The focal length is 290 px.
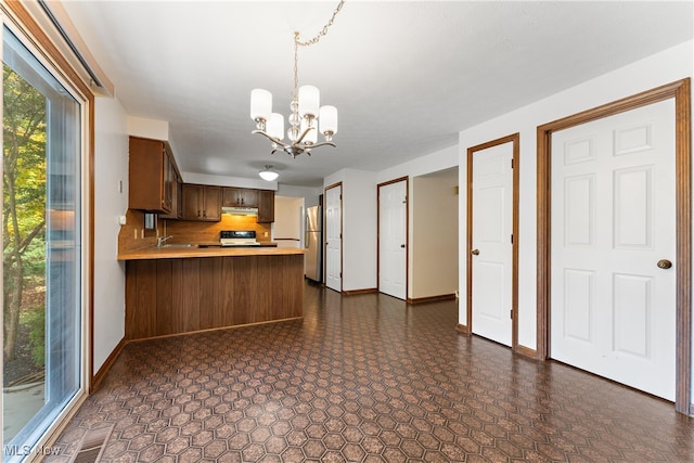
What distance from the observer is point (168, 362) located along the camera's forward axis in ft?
8.08

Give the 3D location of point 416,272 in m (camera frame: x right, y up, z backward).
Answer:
(1.15, -0.68, -4.74)

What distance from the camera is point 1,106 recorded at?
109 centimetres

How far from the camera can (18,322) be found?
1347mm

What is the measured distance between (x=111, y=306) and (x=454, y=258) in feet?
15.6

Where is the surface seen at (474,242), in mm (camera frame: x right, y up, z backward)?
(1421, -121, -3223)

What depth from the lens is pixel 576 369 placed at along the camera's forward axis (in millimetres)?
2383

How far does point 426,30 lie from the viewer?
1.71 m

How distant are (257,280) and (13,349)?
232cm

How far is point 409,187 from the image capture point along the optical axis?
4.77m

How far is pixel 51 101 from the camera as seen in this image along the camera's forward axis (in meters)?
1.60

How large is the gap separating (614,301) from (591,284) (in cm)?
18

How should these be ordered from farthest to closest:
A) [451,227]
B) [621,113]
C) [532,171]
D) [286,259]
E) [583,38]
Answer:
1. [451,227]
2. [286,259]
3. [532,171]
4. [621,113]
5. [583,38]

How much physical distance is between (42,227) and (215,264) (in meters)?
1.89

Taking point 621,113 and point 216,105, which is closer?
point 621,113

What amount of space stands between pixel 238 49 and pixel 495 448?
9.07ft

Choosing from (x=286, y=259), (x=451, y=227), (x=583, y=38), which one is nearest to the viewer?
(x=583, y=38)

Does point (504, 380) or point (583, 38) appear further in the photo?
point (504, 380)

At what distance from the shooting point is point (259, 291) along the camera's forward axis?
359 centimetres

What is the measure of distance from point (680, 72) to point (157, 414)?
3902 millimetres

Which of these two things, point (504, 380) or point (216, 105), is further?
point (216, 105)

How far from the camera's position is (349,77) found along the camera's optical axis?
2.22 m

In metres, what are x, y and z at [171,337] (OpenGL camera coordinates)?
(-1.86, -1.13, -3.06)
